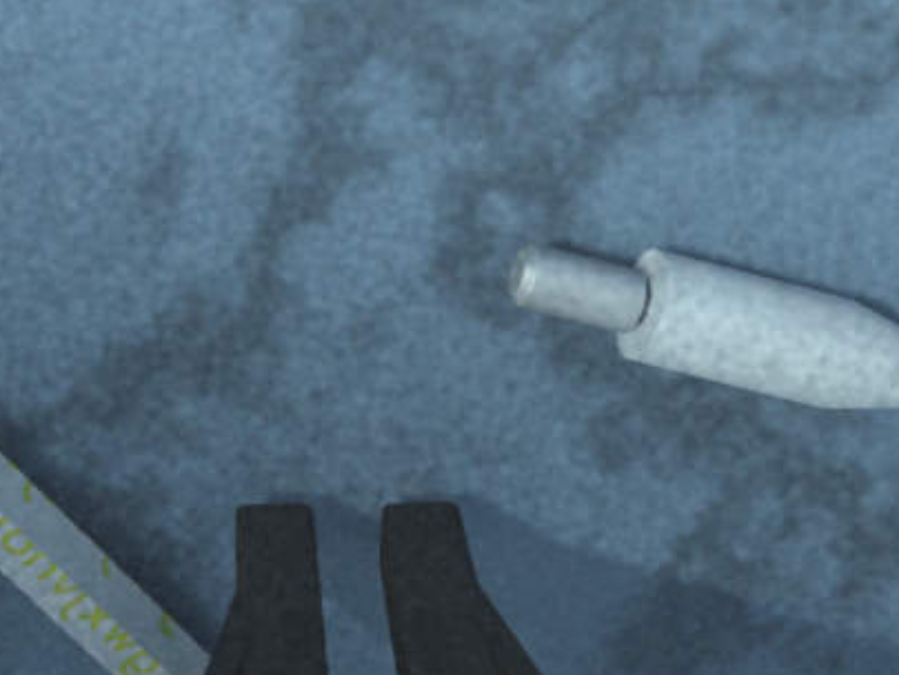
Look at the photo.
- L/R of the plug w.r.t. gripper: right
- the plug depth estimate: 11.2cm
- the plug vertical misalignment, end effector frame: up 2.5cm
